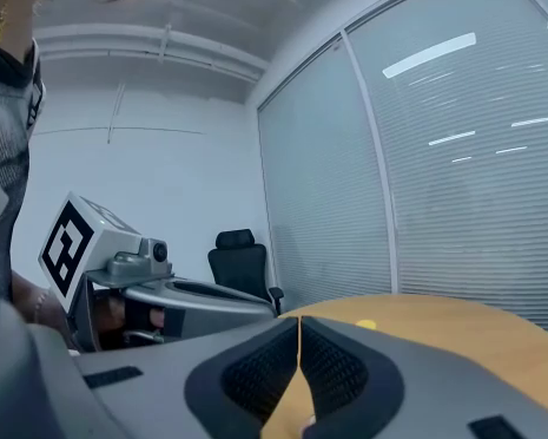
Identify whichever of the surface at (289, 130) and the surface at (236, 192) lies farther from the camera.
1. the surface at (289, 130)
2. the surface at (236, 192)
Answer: 2. the surface at (236, 192)
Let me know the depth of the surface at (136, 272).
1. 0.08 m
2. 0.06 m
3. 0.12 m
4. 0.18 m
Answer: 3. 0.12 m
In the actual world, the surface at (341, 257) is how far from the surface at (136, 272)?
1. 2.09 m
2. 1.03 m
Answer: 2. 1.03 m
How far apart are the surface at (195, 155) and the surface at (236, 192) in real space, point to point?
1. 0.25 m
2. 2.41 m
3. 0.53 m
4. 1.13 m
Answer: 3. 0.53 m
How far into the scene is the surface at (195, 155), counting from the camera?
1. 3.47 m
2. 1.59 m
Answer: 2. 1.59 m
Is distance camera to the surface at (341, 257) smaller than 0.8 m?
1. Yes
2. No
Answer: 2. No
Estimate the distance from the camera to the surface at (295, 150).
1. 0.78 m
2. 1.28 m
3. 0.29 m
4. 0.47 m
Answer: 2. 1.28 m
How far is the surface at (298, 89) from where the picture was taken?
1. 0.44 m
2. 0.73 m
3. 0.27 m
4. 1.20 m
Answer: 4. 1.20 m
